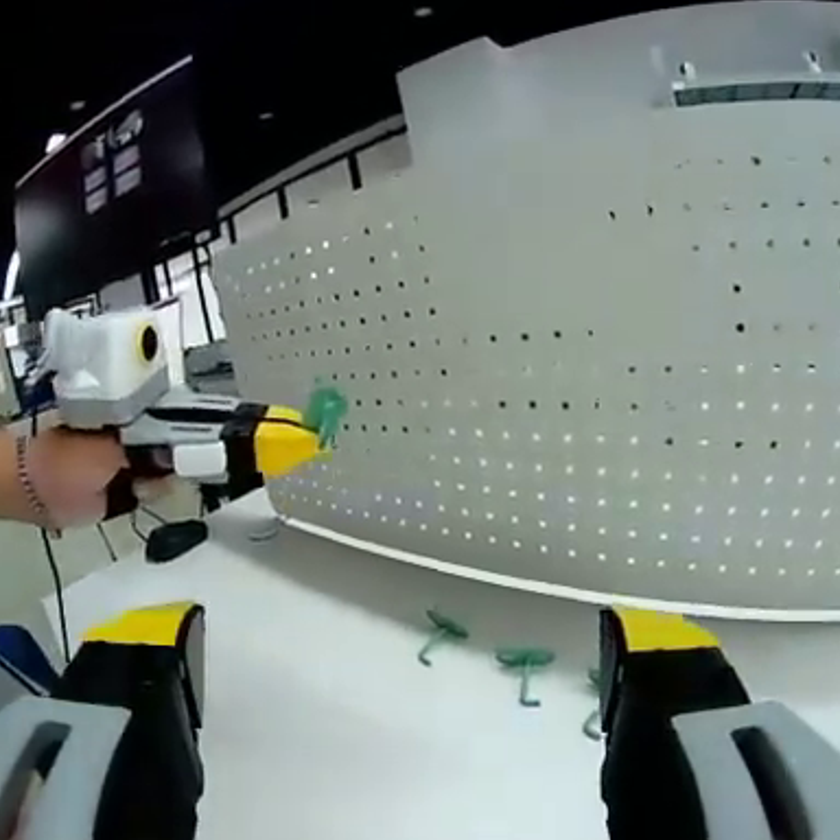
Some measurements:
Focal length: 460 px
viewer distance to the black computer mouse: 560 millimetres
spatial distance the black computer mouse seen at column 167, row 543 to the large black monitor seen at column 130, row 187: 607 millimetres
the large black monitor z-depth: 667 millimetres
